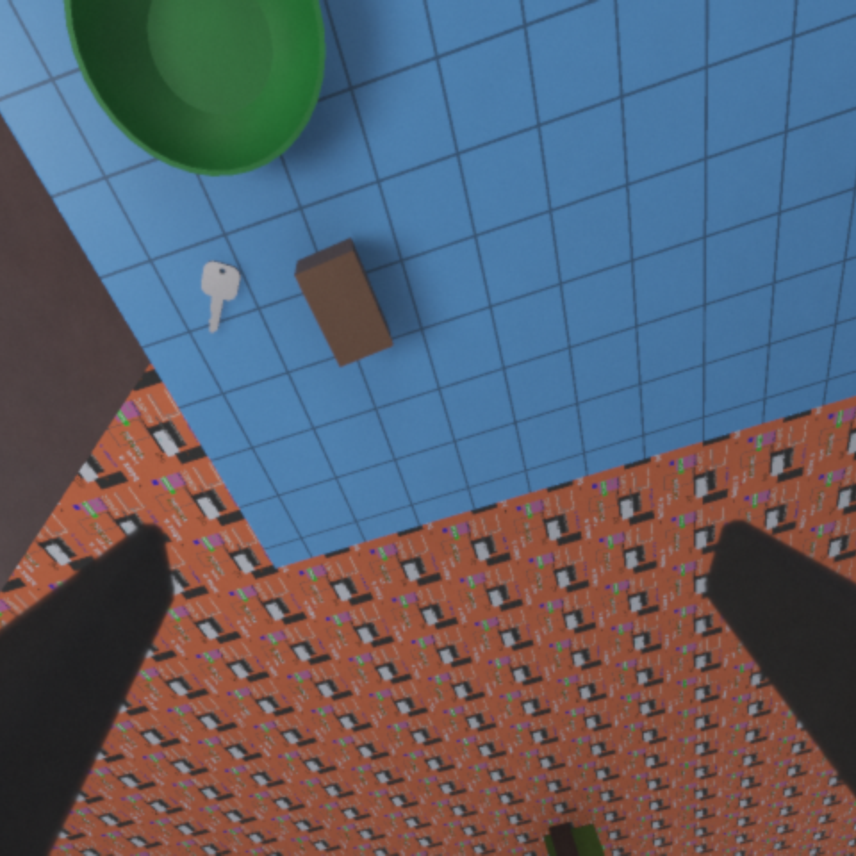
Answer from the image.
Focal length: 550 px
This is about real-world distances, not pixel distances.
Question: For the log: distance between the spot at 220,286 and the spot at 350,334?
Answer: about 9.6 cm

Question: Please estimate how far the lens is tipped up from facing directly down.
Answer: about 33°

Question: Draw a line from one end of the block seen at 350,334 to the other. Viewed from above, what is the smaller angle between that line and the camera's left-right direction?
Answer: about 71°

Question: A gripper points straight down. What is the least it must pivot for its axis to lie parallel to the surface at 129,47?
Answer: about 50°

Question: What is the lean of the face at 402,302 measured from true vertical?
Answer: about 90°

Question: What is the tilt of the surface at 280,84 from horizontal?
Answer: about 39°

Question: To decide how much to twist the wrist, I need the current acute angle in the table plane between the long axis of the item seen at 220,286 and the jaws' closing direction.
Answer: about 71°

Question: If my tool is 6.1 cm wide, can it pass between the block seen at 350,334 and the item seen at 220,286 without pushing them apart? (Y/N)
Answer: N

